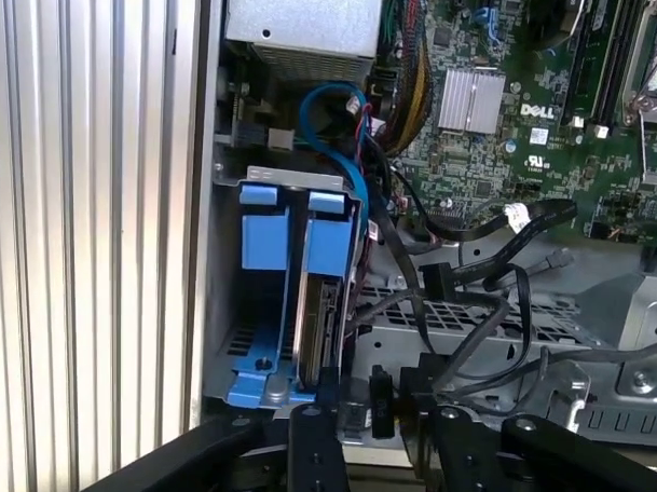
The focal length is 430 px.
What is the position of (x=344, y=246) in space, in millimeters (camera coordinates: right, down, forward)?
(8, 0, 204)

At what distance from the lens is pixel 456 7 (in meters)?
0.30

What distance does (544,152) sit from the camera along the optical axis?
0.33 metres

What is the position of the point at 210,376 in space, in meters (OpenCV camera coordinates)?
(-0.065, 0.072, 0.234)

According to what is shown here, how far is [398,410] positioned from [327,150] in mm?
157

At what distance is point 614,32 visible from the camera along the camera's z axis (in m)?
0.29

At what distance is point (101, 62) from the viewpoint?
1.086 ft

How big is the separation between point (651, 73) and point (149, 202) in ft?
1.29

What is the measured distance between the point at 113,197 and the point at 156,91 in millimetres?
94

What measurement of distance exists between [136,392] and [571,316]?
31.3 centimetres

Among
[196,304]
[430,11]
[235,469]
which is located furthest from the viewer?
[430,11]

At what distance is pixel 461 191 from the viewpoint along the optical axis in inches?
13.13

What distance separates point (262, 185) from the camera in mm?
199

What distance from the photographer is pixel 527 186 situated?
0.33 meters

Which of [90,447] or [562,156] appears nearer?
[90,447]

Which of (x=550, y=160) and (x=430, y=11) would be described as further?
(x=550, y=160)

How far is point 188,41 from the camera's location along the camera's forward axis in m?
0.33

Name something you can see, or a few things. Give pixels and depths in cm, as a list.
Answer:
- motherboard (506,128): 32.0 cm
